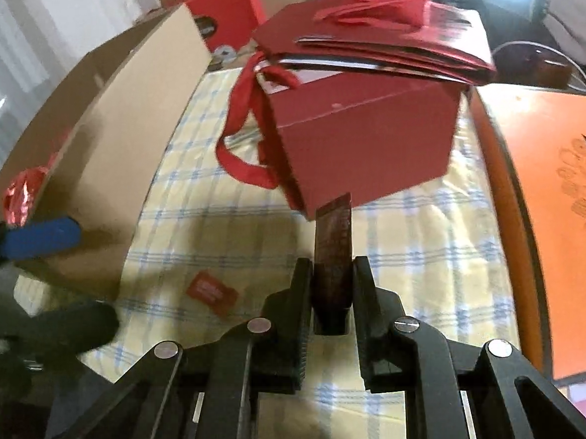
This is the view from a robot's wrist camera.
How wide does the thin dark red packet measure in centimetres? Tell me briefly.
To grasp the thin dark red packet, the gripper must open about 1.5 centimeters.
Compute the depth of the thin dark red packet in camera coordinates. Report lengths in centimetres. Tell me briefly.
The thin dark red packet appears at a camera distance of 11.8 centimeters.
